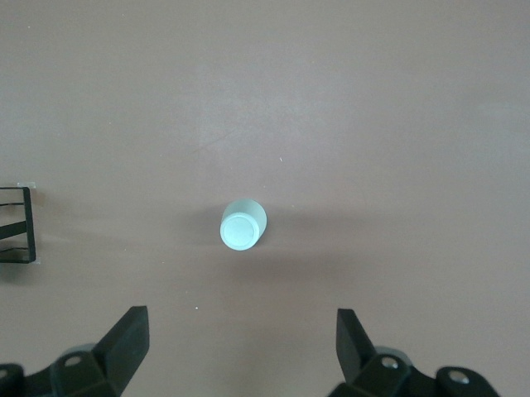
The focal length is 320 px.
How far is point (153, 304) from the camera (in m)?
0.564
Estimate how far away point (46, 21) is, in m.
0.502
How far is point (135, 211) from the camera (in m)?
0.542
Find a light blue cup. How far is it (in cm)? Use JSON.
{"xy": [243, 223], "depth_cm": 45.9}
